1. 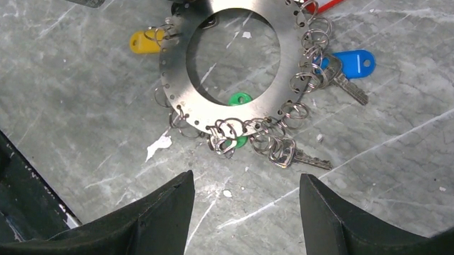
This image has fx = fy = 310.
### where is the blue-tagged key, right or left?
right

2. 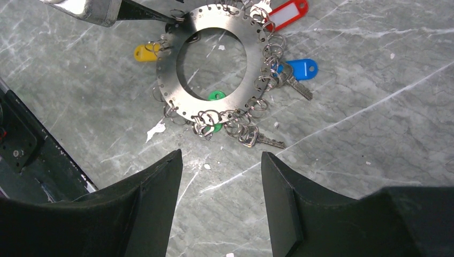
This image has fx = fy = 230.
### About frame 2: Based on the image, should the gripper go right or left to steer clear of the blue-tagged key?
left

